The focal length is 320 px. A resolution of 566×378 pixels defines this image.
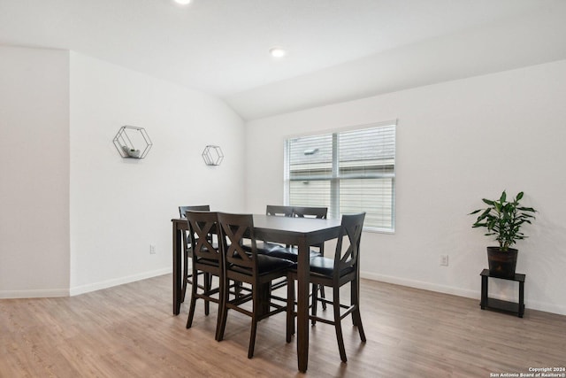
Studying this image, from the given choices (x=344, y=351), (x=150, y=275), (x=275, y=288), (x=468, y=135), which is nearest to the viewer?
(x=344, y=351)

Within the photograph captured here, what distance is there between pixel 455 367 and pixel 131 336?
236cm

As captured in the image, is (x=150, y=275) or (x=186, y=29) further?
(x=150, y=275)

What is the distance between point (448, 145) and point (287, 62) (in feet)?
6.71

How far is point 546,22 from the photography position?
2.68m

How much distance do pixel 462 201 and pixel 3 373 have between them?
162 inches

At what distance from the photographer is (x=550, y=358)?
2199mm

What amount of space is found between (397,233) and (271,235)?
222cm

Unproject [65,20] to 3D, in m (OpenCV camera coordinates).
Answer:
(-1.93, -1.49, 2.83)

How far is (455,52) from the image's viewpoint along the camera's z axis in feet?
10.4

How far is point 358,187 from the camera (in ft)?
14.1

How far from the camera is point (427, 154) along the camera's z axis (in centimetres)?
371

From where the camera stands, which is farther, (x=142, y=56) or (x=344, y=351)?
(x=142, y=56)

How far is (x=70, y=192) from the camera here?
11.4 feet

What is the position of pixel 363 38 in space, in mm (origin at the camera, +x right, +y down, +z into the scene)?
(782, -1453, 3086)

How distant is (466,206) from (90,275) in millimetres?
4261

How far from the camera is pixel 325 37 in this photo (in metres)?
3.08

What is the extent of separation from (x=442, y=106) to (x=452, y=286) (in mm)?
2001

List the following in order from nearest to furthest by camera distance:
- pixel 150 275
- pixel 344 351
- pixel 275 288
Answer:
pixel 344 351, pixel 275 288, pixel 150 275

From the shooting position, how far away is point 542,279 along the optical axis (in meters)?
3.05

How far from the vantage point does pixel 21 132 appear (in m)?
3.36

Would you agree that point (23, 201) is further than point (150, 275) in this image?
No

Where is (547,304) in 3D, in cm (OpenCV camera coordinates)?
(251, 109, 303)
